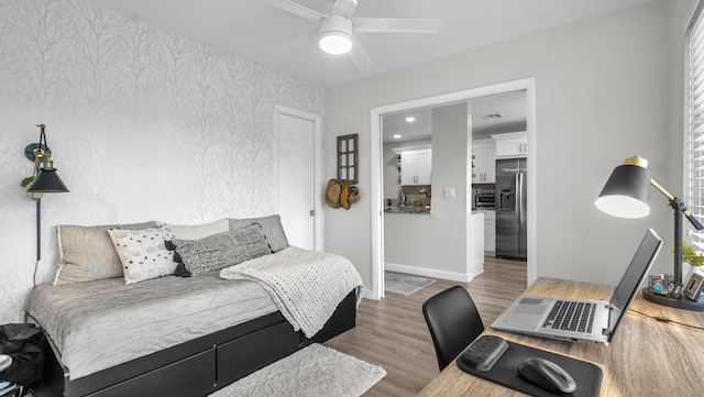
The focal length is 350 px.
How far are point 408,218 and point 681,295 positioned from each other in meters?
3.85

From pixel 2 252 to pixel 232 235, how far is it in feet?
4.48

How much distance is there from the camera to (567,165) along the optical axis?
9.08 feet

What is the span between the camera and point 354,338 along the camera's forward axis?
2887 mm

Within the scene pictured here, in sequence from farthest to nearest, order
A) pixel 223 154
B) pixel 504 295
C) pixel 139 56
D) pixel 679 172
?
pixel 504 295 > pixel 223 154 > pixel 139 56 > pixel 679 172

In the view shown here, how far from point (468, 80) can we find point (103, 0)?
9.63 feet

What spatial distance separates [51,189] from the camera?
79.3 inches

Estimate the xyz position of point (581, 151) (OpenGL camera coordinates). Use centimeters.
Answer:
(178, 37, -271)

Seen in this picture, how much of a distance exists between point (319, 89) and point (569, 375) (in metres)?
4.01

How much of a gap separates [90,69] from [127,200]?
952 mm

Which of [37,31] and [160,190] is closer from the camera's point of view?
[37,31]

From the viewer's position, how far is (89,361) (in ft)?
5.20

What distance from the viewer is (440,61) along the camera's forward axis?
3426 millimetres

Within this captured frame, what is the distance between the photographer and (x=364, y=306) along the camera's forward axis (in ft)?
12.2

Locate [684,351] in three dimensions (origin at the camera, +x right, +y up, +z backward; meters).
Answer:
(0.95, -0.44, -1.00)

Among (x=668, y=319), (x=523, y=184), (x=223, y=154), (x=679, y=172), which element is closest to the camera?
(x=668, y=319)

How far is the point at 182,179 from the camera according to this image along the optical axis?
118 inches

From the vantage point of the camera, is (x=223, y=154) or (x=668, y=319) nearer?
(x=668, y=319)

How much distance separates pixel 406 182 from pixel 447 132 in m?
2.95

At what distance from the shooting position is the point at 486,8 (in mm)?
2510

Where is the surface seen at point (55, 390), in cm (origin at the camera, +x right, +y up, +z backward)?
(-143, -93, -168)

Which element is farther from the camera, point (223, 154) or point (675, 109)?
point (223, 154)

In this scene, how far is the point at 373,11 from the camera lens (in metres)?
2.52
